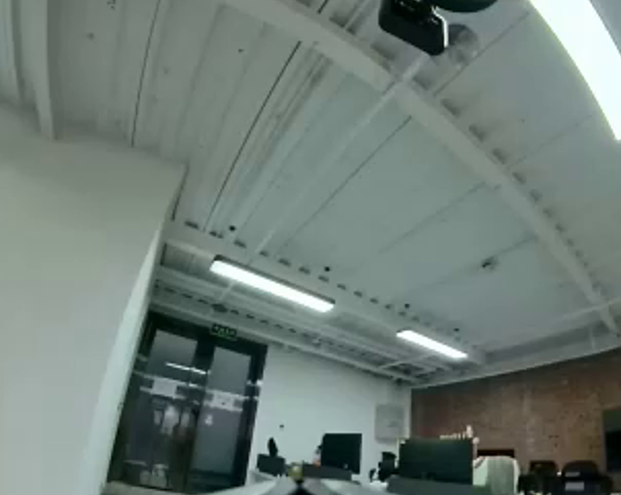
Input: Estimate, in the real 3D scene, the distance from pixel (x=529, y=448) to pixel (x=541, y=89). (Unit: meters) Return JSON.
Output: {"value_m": 4.38}
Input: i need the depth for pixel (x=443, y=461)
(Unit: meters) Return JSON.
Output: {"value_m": 1.54}
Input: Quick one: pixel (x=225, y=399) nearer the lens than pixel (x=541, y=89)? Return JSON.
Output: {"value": false}
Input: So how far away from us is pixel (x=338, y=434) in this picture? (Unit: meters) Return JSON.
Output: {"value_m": 2.51}
